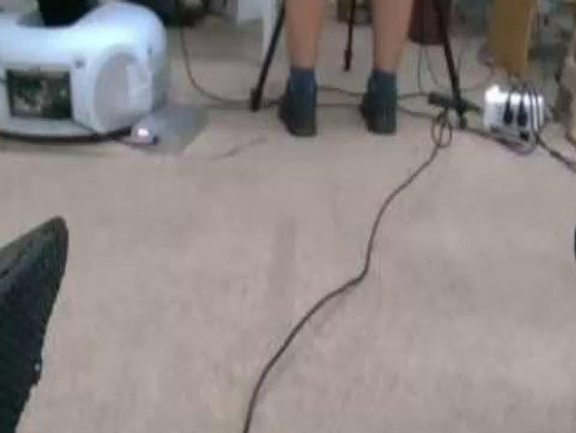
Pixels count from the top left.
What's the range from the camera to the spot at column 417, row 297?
1074 mm.
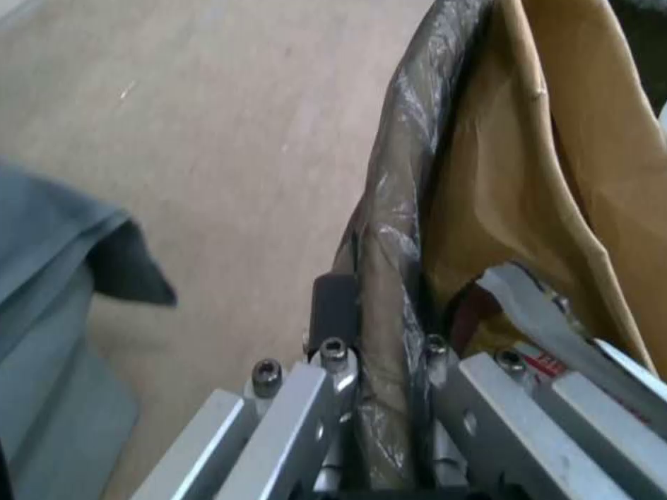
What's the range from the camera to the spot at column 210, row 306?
581 mm.
